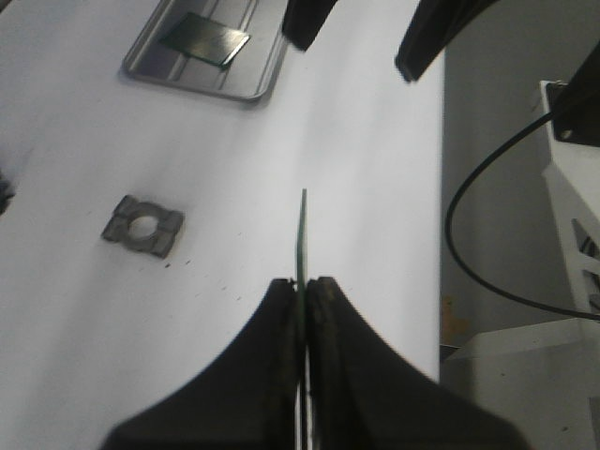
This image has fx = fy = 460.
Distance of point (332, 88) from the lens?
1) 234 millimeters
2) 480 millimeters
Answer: 2)
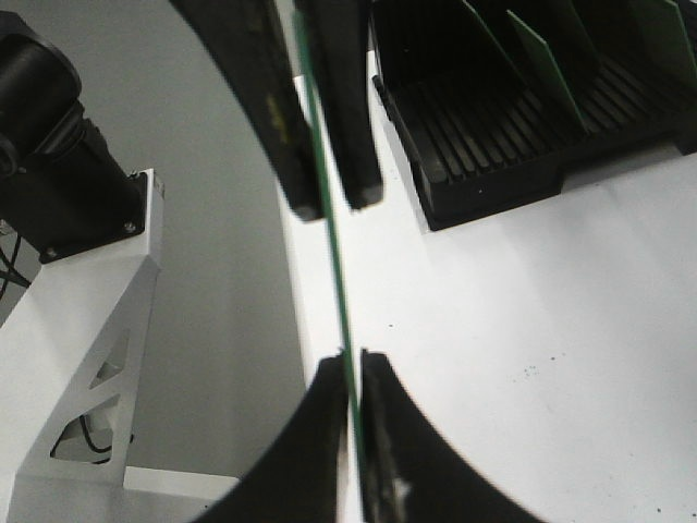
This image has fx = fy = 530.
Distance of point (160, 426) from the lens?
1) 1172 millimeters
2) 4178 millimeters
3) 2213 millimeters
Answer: 1)
